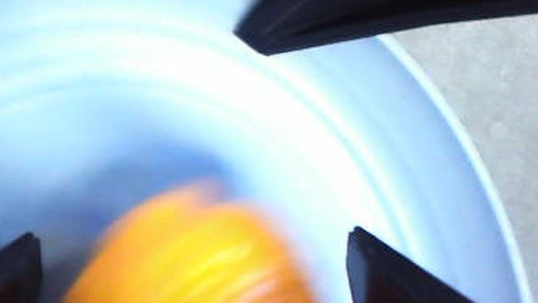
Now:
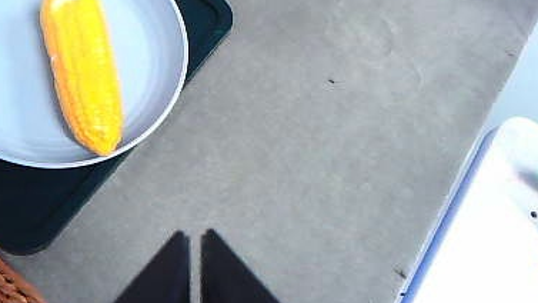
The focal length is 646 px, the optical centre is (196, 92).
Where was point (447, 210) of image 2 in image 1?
out of view
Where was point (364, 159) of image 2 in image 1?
[490, 81]
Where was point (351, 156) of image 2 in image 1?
[470, 78]
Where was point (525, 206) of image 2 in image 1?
out of view
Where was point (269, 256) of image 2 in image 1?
hidden
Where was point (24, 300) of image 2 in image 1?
out of view
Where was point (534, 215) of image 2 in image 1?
out of view
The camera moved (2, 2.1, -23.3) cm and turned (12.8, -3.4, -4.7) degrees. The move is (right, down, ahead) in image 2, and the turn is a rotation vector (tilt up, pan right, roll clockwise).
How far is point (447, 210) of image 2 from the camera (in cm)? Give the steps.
Match in image 1: out of view, so can't triangulate
Depth by eye ~ 53.4 cm
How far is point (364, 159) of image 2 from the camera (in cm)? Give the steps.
Match in image 1: (490, 81)
Lens distortion: small
With the camera's turn undone = (490, 81) rotated by (-12.8, 3.4, 4.7) degrees = (540, 257)
Parallax in x = 540 - 364 = 176 px
Pixels from centre = 540 - 196 = 344 px
Depth = (focal length * move right - pixels from centre * move ahead) / parallax = (646 * 2 - 344 * (-23.3)) / 176 = (1292 - (-8015.2)) / 176 = 9307.2 / 176 = 52.9 cm
